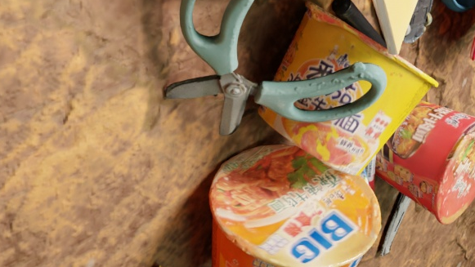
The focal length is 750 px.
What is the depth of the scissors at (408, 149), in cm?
104.1
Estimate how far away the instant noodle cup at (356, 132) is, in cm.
66.4
